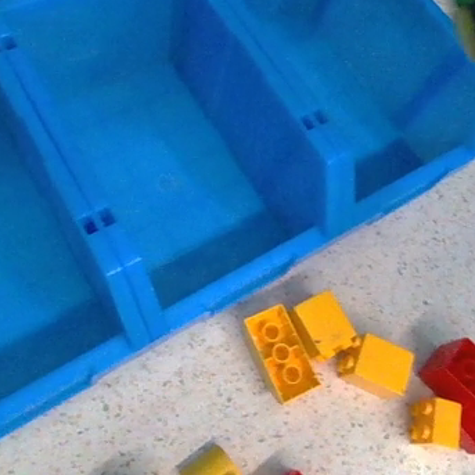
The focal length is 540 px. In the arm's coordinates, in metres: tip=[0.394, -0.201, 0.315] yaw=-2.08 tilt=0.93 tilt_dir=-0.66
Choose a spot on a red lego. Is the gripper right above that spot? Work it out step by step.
Red lego: at (457, 373)
Where the gripper would land: (156, 454)
Offset right in the image ~ 0.207 m
Offset up in the image ~ 0.054 m
Image right, in the arm's axes = (cos(yaw), sin(yaw)) = (cos(-2.08), sin(-2.08)) = (-0.487, -0.873)
Image up, in the arm's axes = (-sin(yaw), cos(yaw)) = (0.873, -0.487)
Move = offset right * image right + offset up * image up = 0.207 * (-0.487, -0.873) + 0.054 * (0.873, -0.487) = (-0.054, -0.207) m
New position = tip + move = (0.394, -0.201) + (-0.054, -0.207) = (0.340, -0.408) m
Distance to move = sqrt((-0.054)**2 + (-0.207)**2) = 0.214 m
Lined up (within 0.02 m)? 0.214 >= 0.02, so no
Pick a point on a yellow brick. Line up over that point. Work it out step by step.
Yellow brick: at (377, 366)
Where the gripper would land: (156, 454)
Offset right in the image ~ 0.150 m
Offset up in the image ~ 0.058 m
Image right, in the arm's axes = (cos(yaw), sin(yaw)) = (cos(-2.08), sin(-2.08)) = (-0.487, -0.873)
Image up, in the arm's axes = (-sin(yaw), cos(yaw)) = (0.873, -0.487)
Move = offset right * image right + offset up * image up = 0.150 * (-0.487, -0.873) + 0.058 * (0.873, -0.487) = (-0.022, -0.159) m
New position = tip + move = (0.394, -0.201) + (-0.022, -0.159) = (0.372, -0.360) m
Distance to move = sqrt((-0.022)**2 + (-0.159)**2) = 0.161 m
Lined up to begin with (within 0.02 m)? 0.161 >= 0.02, so no
